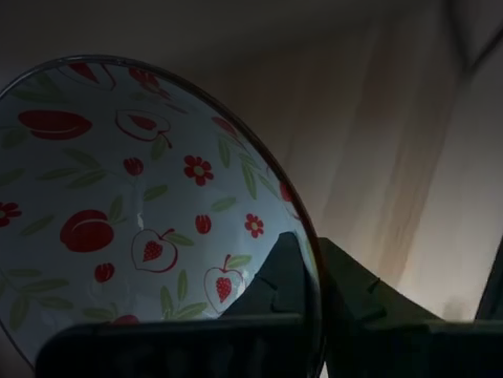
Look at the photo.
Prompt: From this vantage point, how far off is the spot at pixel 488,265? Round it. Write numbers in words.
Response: ten inches

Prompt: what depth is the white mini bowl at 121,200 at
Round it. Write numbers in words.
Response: six inches

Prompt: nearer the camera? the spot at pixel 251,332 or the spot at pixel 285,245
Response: the spot at pixel 251,332

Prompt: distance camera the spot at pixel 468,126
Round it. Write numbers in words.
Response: eleven inches

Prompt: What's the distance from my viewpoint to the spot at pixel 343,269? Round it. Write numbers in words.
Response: three inches

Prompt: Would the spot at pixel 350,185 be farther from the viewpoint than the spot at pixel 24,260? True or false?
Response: true

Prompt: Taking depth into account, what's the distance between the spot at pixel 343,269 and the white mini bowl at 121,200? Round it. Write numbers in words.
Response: four inches

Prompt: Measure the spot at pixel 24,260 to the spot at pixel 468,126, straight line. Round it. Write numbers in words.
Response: twelve inches

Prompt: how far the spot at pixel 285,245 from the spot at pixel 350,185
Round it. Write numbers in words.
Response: eight inches

